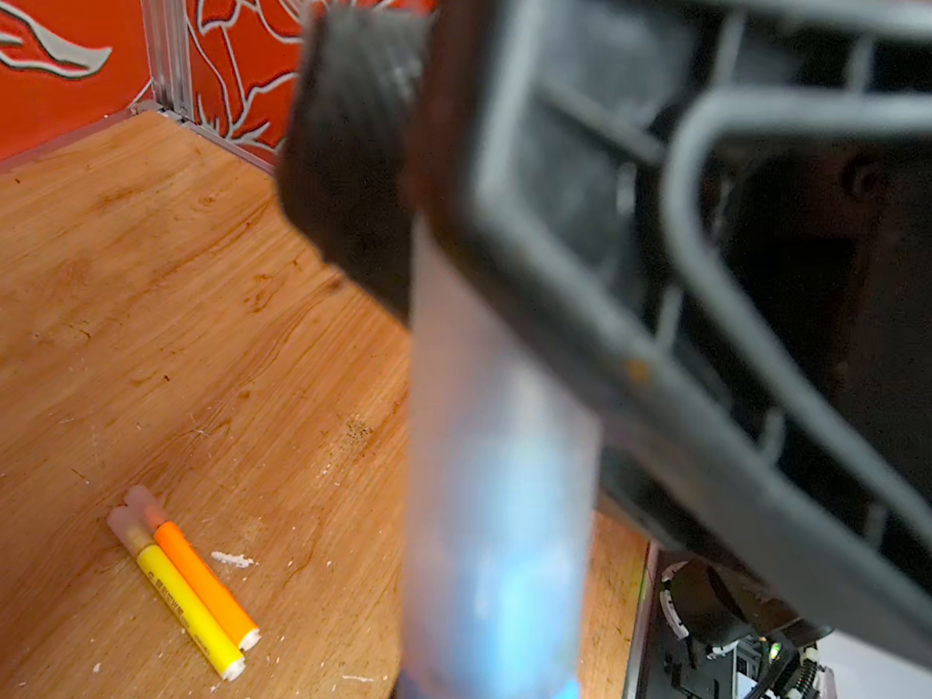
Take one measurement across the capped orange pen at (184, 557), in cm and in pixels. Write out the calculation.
True span ≈ 13.6 cm
Edges: (130, 488), (254, 645)
Span in pixels = √((254 − 130)² + (645 − 488)²) = 200 px
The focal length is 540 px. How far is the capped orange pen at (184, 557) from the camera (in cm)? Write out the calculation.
Distance from the camera = focal length × true span / span in pixels = 540 × 13.6 / 200 = 36.7 cm
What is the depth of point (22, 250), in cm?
48.4
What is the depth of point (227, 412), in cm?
44.6
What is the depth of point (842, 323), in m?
0.066
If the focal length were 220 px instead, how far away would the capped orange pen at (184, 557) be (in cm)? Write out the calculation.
Distance from the camera = focal length × true span / span in pixels = 220 × 13.6 / 200 = 15.0 cm
